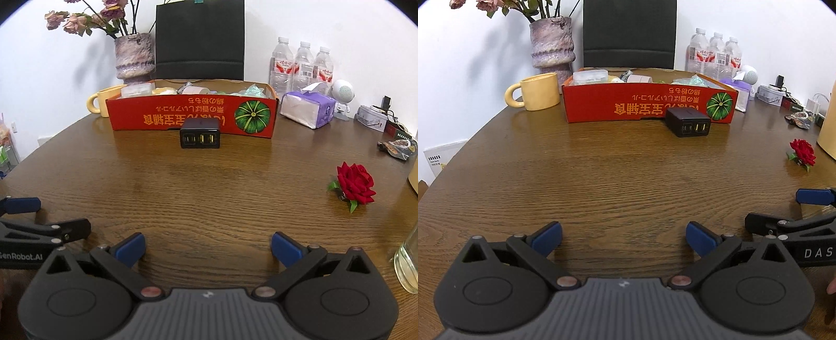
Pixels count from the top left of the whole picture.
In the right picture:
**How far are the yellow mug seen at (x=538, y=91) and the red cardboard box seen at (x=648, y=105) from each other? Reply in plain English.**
25.8 cm

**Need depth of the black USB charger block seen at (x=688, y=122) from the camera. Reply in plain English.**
Roughly 28.4 cm from the viewpoint.

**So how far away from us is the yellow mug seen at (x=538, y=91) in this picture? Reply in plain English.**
Looks like 39.0 cm.

